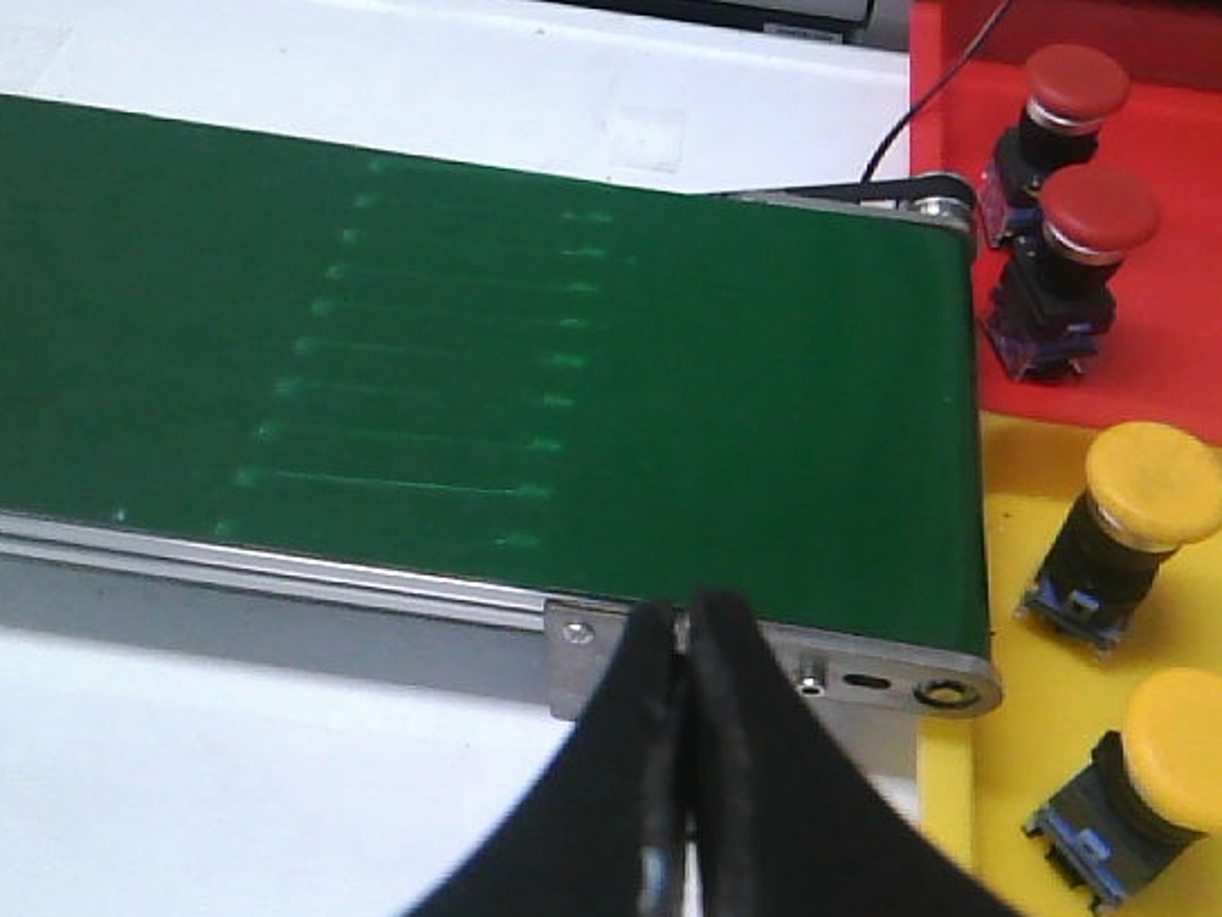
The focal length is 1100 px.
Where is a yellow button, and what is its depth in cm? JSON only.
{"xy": [1207, 751], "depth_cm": 24.6}
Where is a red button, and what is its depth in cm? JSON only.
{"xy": [1077, 82], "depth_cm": 39.5}
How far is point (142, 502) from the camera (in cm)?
27.9
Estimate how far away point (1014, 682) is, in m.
0.335
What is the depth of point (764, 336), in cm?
32.7
